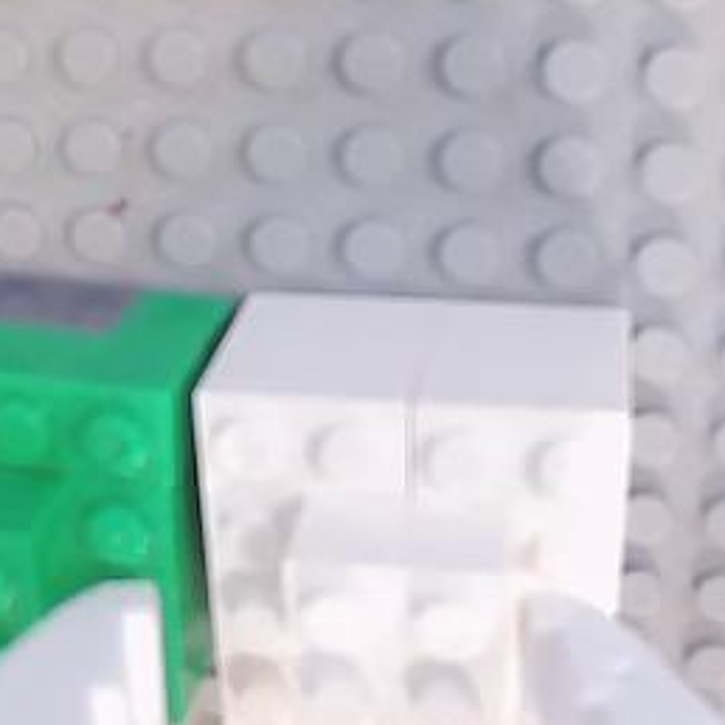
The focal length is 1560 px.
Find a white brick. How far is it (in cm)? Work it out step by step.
Position in the image: (414, 484)
Edge pixels: (201, 513), (624, 535)
Size in pixels = sqrt((624 - 201)^2 + (535 - 513)^2) = 424 px
Actual size ≈ 3.3 cm
Distance from the camera = focal length * actual size / size in pixels = 1560 * 3.3 / 424 = 12.1 cm
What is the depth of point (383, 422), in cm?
11.3
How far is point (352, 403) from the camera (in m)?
0.113
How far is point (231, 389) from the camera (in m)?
0.115
